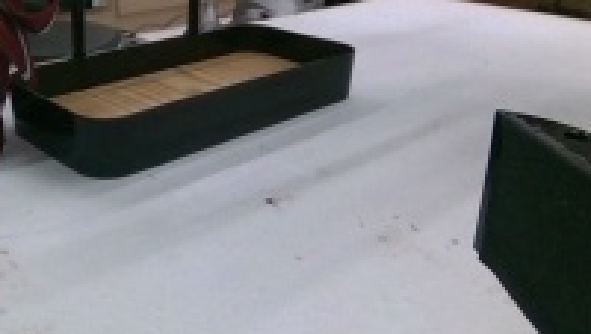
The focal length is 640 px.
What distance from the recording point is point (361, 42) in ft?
1.818

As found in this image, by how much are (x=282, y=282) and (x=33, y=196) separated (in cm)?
12.0

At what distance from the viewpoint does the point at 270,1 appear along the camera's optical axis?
2.716m

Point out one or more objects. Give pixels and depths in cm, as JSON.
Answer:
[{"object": "tray", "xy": [211, 122], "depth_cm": 32.6}]

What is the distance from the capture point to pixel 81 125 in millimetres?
279

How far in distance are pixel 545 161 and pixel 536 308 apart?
2.1cm

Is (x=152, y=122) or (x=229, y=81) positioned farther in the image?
(x=229, y=81)

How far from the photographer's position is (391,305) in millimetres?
231

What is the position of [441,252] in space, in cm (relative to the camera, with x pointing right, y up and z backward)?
(5.4, -3.2, -26.4)

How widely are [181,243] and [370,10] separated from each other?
477mm

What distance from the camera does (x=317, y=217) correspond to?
0.919 ft

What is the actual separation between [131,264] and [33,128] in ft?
0.389

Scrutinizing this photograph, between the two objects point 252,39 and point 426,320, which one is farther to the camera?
point 252,39

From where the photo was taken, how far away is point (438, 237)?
0.902 feet

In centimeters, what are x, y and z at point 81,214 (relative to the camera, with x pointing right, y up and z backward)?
(-9.1, -2.1, -26.4)

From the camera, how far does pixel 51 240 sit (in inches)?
9.60

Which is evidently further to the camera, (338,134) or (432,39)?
(432,39)

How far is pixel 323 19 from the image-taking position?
2.054 ft
